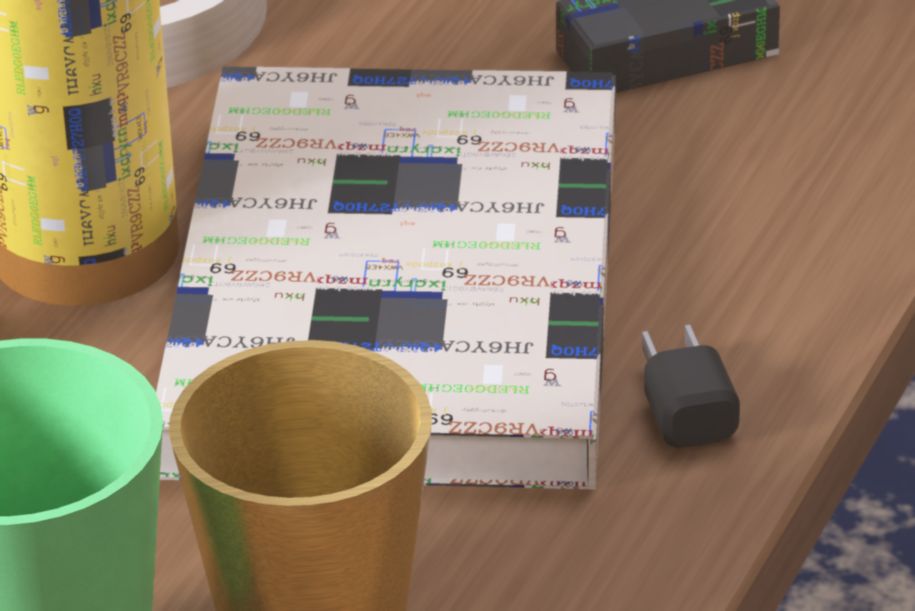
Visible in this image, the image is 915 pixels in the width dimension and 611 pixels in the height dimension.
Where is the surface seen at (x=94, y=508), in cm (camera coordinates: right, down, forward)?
(-8.7, 4.9, 90.8)

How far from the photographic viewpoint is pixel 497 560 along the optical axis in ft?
3.384

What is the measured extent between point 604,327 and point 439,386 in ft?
0.235

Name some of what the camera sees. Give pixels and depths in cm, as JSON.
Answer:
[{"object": "book", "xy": [415, 250], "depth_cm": 111.4}]

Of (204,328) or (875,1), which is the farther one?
(875,1)

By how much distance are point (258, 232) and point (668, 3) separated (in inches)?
6.88

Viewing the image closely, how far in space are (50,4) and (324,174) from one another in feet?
0.392

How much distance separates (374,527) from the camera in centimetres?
94.9

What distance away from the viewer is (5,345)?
957 mm

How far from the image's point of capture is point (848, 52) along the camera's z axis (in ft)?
4.027

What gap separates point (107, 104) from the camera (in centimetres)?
108.9

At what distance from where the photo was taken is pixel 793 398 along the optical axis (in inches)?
42.71

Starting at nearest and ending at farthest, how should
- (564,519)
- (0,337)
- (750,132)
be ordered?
1. (564,519)
2. (0,337)
3. (750,132)

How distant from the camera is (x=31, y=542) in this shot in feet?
2.974

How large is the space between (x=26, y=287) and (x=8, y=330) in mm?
17

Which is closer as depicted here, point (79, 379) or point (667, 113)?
point (79, 379)

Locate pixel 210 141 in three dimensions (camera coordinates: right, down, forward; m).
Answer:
(-0.076, -0.050, 1.162)

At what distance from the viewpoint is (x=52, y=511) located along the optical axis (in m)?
0.905
